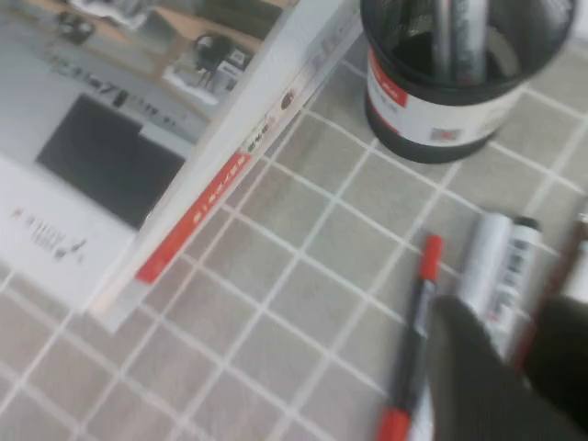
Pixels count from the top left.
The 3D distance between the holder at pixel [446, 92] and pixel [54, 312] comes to 25.6 centimetres.
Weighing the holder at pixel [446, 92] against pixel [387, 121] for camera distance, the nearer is the holder at pixel [446, 92].
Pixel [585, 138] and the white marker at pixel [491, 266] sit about 9.6 centimetres from each other.
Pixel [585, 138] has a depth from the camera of 32.0 centimetres.
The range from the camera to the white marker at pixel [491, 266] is 30.2 centimetres.
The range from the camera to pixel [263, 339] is 32.0 centimetres.
